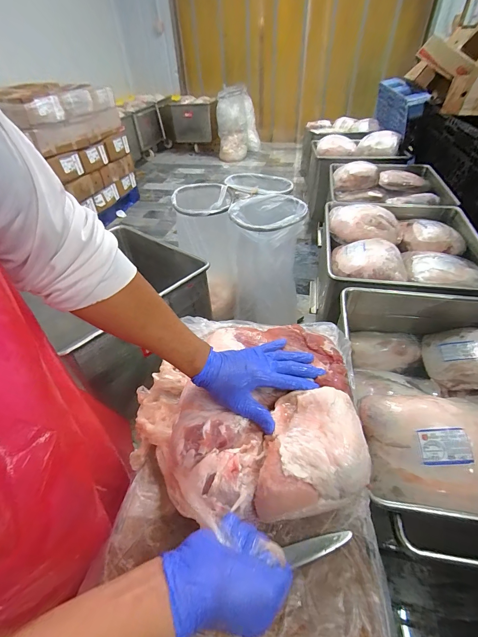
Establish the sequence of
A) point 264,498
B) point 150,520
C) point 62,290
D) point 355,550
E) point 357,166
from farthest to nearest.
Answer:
1. point 357,166
2. point 150,520
3. point 355,550
4. point 264,498
5. point 62,290

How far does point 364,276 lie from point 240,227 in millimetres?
531

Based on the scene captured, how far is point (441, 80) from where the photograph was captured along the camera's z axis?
1542 mm

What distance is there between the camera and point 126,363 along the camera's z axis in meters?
1.104

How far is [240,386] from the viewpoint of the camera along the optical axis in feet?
1.432

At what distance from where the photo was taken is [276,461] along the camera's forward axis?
0.386 m

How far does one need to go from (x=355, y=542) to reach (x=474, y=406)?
49.5 cm

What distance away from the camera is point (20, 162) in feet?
0.784

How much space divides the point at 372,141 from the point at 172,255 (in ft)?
5.378

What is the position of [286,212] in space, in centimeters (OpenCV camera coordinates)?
(22.0, -49.4, 140.1)

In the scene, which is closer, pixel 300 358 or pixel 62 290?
pixel 62 290

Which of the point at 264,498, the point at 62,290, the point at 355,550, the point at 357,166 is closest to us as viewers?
the point at 62,290

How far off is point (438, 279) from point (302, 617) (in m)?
1.068

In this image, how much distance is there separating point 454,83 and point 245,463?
192.6 cm

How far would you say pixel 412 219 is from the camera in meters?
1.409

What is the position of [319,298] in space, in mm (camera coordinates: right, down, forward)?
(401, -100, 1504)

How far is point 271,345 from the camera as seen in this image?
1.684ft

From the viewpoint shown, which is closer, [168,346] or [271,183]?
[168,346]

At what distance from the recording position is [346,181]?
1.740 m

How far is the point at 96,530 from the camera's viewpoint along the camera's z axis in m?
0.504

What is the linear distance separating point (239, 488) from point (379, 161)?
210.4 centimetres

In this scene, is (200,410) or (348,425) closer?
(348,425)

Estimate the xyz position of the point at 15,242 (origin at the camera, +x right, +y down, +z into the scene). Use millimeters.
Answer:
(-194, -66, 262)
